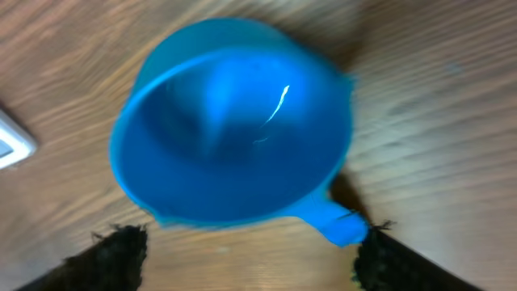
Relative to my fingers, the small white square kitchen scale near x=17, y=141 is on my left.
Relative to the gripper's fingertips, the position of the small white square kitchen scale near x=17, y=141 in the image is higher.
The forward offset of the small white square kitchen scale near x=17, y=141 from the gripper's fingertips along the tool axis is 11 cm.
